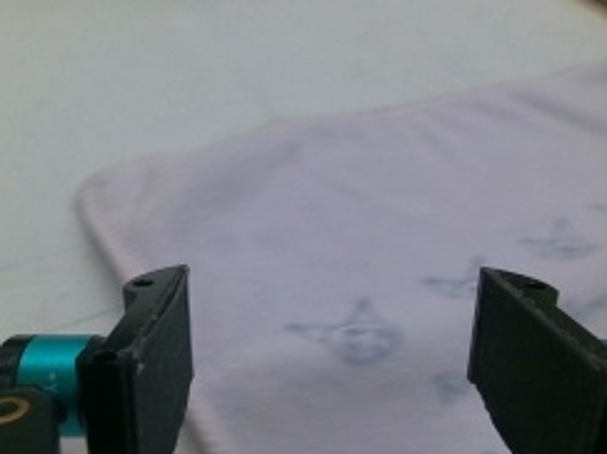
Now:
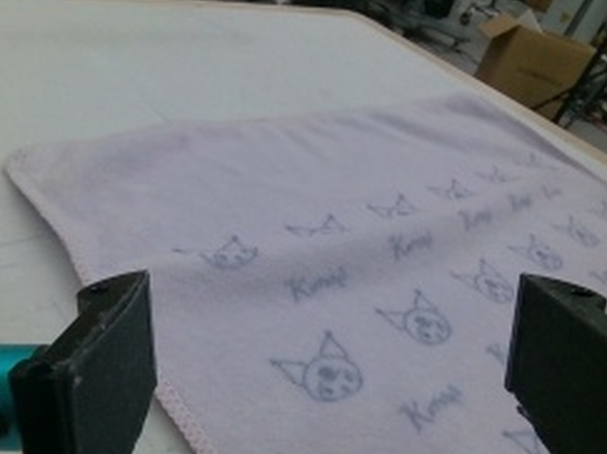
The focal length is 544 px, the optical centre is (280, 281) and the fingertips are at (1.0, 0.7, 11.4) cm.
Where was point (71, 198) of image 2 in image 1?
[159, 247]
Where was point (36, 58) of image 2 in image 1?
[114, 33]
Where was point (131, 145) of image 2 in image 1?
[229, 161]
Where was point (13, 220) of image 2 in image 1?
[90, 282]
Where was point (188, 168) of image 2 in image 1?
[300, 192]
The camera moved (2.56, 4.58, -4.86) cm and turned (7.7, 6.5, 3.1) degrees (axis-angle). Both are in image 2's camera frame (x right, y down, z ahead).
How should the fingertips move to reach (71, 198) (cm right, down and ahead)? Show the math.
Same point in image 1: (159, 247)
Lens distortion: small
Corrected for the turn = (159, 247) rotated by (-7.7, -6.5, -3.1) degrees = (92, 329)
Shift in y = 329 − 198 = 131 px
Pixels from centre = 329 − 281 = 48 px
Depth = (focal length × move down − pixels from centre × move ahead) ÷ shift = (544 × 4.58 − 48 × (-4.86)) ÷ 131 = (2491.52 − (-233.28)) ÷ 131 = 2724.8 ÷ 131 = 20.8 cm
Right of the camera = (x − centre x) × depth ÷ focal length = (71 − 280) × 20.8 ÷ 544 = -8.0 cm
Down from the camera = (y − centre y) × depth ÷ focal length = (198 − 281) × 20.8 ÷ 544 = -3.2 cm
From the fingertips = (right, down, depth) − fingertips = (-8.0, -3.2, 20.8) − (1.0, 0.7, 11.4) = (-9.0, -3.9, 9.4) cm
Between the fingers? no
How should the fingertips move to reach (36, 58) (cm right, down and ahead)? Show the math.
Same point in image 1: (114, 33)
Lens distortion: small
Corrected for the turn = (114, 33) rotated by (-7.7, -6.5, -3.1) degrees = (43, 119)
Shift in y = 119 − 58 = 61 px
Pixels from centre = 119 − 281 = -162 px
Depth = (focal length × move down − pixels from centre × move ahead) ÷ shift = (544 × 4.58 − (-162) × (-4.86)) ÷ 61 = (2491.52 − 787.32) ÷ 61 = 1704.2 ÷ 61 = 27.9 cm
Right of the camera ≈ -12.6 cm
Down from the camera ≈ -11.6 cm
From the fingertips = (right, down, depth) − fingertips = (-12.6, -11.6, 27.9) − (1.0, 0.7, 11.4) = (-13.6, -12.3, 16.5) cm
Between the fingers? no
